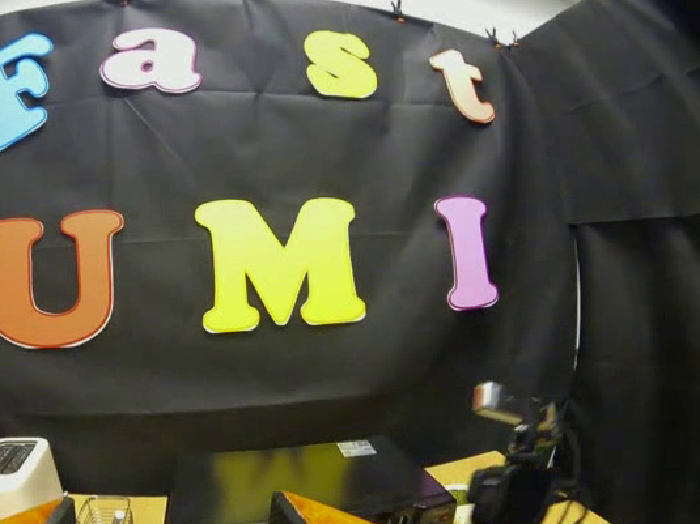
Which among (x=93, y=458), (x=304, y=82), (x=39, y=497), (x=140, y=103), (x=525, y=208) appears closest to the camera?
(x=39, y=497)

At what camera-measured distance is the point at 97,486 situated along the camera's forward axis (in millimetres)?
584

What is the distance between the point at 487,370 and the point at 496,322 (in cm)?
13.0

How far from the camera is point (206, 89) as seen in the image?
2.621ft

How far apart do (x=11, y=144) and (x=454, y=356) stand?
3.577 feet

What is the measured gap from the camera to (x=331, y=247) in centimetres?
84.2

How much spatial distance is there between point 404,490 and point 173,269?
571 millimetres

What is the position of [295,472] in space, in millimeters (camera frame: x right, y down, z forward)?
(-48, 288, 451)

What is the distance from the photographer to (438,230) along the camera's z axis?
0.932 m

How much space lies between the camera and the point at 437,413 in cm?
89.9

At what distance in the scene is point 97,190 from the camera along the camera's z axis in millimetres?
680

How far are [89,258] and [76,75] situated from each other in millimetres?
489

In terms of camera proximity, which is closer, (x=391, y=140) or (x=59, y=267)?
(x=59, y=267)

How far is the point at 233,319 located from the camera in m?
0.742

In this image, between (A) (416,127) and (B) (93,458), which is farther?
(A) (416,127)

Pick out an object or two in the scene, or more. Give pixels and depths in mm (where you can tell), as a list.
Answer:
- white toaster (7, 478): 332 mm
- stand (510, 484)
- black electric oven (306, 484): 420 mm

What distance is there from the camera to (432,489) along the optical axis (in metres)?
0.413

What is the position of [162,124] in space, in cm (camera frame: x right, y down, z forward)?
(-34.7, -33.0, 74.8)
